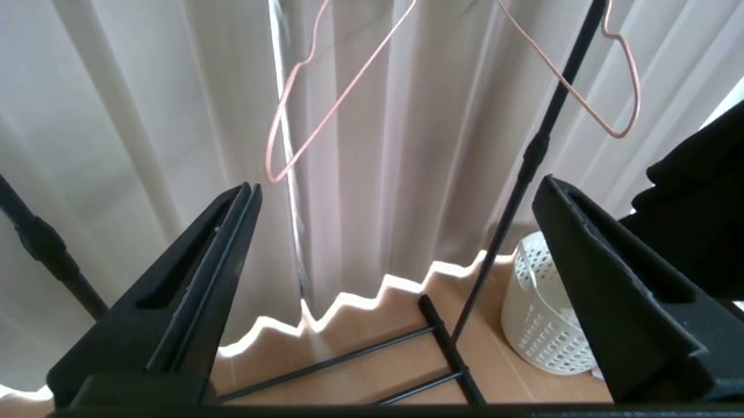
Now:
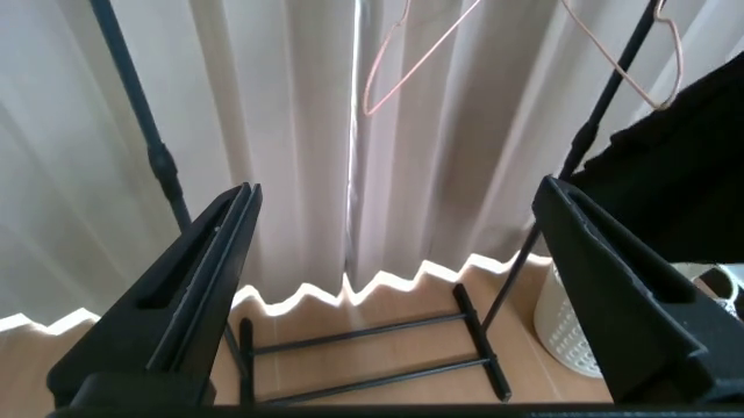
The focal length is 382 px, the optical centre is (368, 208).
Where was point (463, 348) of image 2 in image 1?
[434, 365]
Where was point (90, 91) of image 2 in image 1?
out of view
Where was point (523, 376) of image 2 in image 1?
[496, 385]
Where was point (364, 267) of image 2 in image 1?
[321, 292]
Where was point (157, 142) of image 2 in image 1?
[28, 217]
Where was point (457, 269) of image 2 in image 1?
[420, 280]
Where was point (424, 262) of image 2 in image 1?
[386, 277]
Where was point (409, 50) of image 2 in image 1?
[341, 65]
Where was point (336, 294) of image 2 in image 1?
[296, 324]
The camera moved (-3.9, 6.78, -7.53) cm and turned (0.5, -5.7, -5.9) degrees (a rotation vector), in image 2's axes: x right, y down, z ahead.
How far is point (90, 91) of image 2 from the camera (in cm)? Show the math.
Same point in image 1: out of view, so can't triangulate
Depth ≈ 72.2 cm
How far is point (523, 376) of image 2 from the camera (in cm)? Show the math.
Same point in image 1: (496, 385)
Lens distortion: small
Without the rotation = (496, 385) rotated by (-0.5, 5.7, 5.9) degrees = (520, 411)
Parallax in y = 411 - 376 = 35 px
Pixels from centre = 411 - 208 = 203 px
Depth = (focal length * move down - pixels from centre * move ahead) / parallax = (382 * 6.78 - 203 * (-7.53)) / 35 = (2589.96 - (-1528.59)) / 35 = 4118.55 / 35 = 117.7 cm
